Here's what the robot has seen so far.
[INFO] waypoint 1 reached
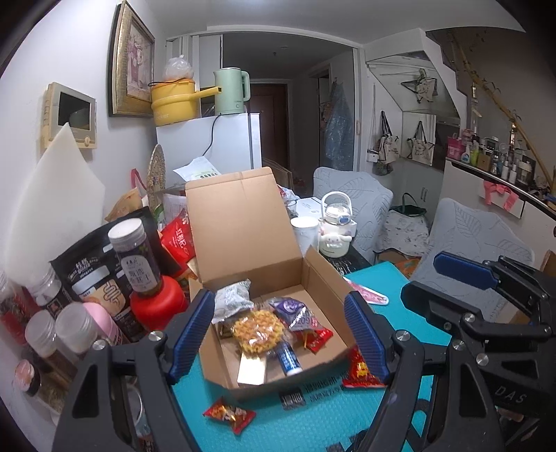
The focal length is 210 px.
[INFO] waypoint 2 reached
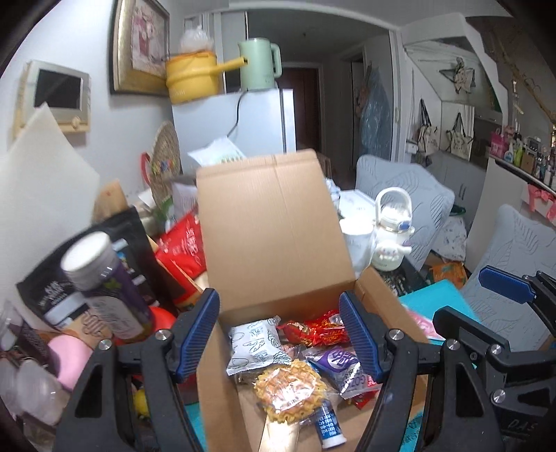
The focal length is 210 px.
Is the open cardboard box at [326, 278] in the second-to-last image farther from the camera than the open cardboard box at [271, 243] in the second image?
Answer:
yes
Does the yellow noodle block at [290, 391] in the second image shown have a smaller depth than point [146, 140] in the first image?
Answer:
yes
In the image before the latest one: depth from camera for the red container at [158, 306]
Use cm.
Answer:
28.3
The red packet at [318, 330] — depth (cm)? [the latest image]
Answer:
29.3
